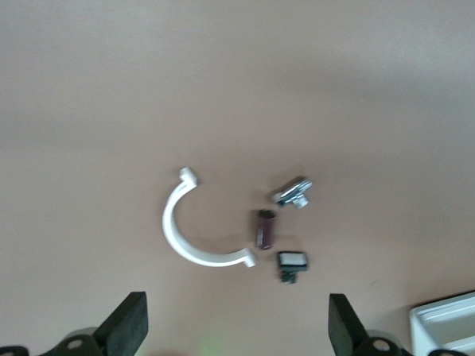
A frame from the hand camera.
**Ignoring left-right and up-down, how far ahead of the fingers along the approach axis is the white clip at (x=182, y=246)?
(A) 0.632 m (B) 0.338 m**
B

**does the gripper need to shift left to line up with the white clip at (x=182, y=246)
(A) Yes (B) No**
A

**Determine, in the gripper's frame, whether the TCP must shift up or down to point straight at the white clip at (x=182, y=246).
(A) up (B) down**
B

